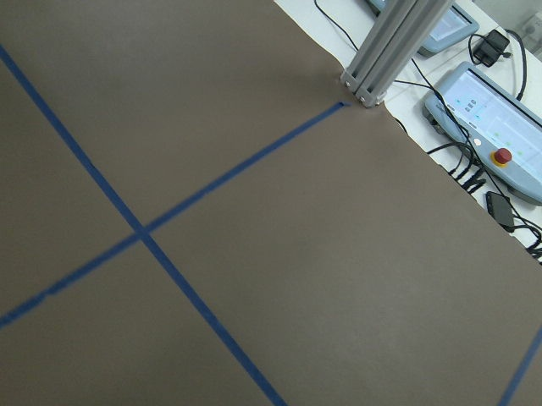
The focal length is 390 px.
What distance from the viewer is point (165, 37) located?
0.54 metres

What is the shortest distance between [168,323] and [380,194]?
312mm

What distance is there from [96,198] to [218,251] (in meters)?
0.14

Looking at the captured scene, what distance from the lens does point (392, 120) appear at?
1.943 feet

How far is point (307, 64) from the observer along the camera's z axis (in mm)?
597

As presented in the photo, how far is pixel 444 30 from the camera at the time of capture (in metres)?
0.88

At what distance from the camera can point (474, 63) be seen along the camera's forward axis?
0.91 metres

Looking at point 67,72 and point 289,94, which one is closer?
point 67,72

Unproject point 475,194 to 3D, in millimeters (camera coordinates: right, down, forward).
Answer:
(362, -12, 696)

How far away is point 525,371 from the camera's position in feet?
1.51

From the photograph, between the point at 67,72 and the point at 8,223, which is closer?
the point at 8,223

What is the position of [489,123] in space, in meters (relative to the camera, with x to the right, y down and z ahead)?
(0.433, -0.157, 0.778)

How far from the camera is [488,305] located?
49.0 cm

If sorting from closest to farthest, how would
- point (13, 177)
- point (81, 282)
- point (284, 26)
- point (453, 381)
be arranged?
1. point (81, 282)
2. point (13, 177)
3. point (453, 381)
4. point (284, 26)

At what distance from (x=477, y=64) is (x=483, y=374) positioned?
2.397 ft

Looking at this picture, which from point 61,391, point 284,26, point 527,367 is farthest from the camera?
point 284,26

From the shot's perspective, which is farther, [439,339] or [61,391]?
[439,339]

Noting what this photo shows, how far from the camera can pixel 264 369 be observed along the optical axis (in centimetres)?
38.3

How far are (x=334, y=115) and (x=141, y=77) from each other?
0.27 meters

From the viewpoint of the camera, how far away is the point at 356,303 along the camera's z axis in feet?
1.45

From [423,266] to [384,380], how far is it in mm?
151

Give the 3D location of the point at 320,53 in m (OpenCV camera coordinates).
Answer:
(0.076, -0.233, 0.616)
